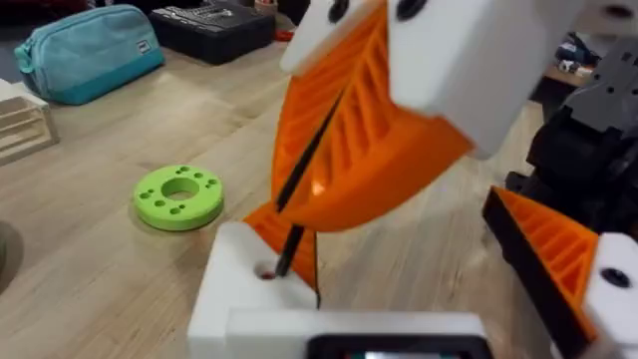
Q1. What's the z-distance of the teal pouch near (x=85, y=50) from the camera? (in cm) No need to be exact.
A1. 51 cm, roughly.

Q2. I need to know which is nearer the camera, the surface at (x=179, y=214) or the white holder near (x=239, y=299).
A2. The white holder near (x=239, y=299) is in front.

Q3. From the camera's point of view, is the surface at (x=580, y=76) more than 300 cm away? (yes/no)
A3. No.

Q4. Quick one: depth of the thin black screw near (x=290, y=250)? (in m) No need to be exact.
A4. Maybe 0.13 m.

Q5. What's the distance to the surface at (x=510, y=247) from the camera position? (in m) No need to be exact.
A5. It's roughly 0.12 m from the lens.

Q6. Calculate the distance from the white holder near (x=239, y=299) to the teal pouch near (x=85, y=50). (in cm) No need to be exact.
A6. Estimated: 55 cm.

